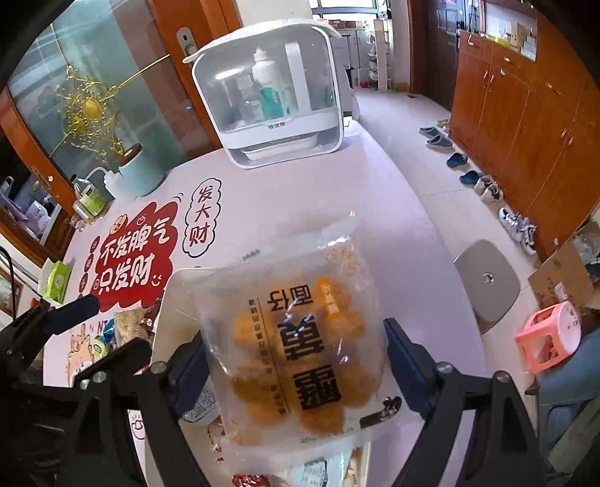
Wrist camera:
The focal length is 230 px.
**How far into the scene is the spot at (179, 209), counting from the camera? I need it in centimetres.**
45.9 centimetres

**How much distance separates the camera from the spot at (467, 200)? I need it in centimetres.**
117.2 centimetres

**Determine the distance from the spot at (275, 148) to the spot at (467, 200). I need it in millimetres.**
1367 millimetres

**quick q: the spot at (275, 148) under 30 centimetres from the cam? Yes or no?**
No

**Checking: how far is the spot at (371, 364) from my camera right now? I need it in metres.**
0.090 metres

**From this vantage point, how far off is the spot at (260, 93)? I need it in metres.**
0.345 metres

